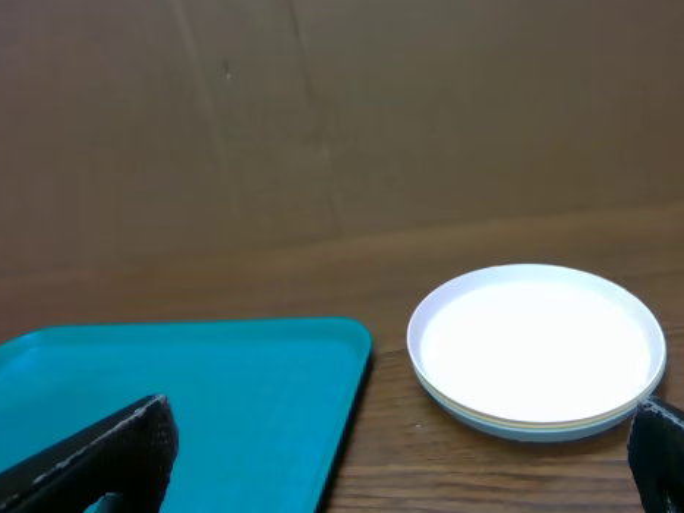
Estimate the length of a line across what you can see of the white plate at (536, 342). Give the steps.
Physical size ≈ 18.1 cm
Edge pixels: (409, 335), (664, 358)
Size in pixels = √((664 - 409)² + (358 - 335)²) = 256 px
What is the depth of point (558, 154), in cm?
57.9
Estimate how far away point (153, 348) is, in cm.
47.6
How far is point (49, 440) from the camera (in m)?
0.38
